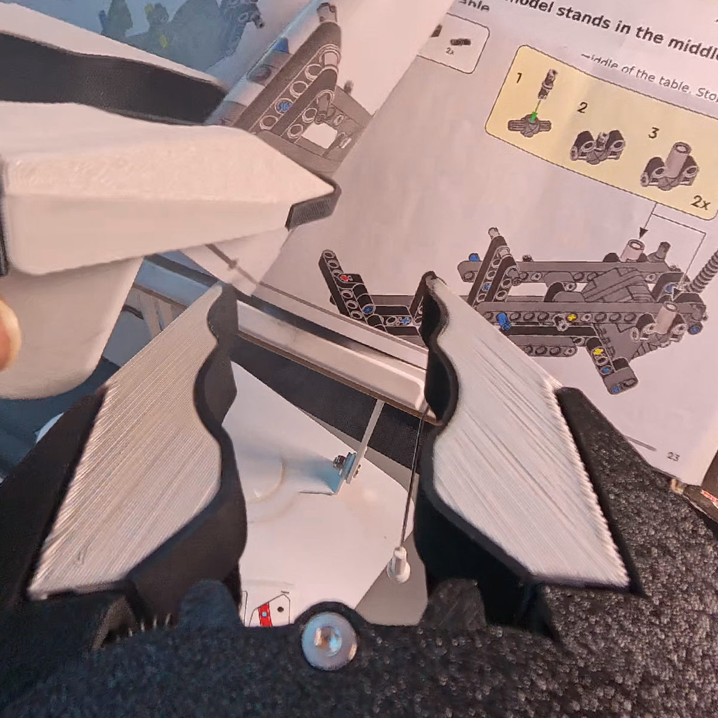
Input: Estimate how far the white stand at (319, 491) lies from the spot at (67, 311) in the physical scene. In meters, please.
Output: roughly 0.271 m
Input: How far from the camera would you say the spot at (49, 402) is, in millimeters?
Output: About 333 mm.
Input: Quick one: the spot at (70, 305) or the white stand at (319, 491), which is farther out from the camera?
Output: My answer is the white stand at (319, 491).
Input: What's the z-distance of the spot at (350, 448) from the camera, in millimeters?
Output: Around 380 mm.
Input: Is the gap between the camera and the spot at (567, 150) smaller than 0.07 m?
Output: No
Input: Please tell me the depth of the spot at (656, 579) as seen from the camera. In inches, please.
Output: It's about 2.6 in away.
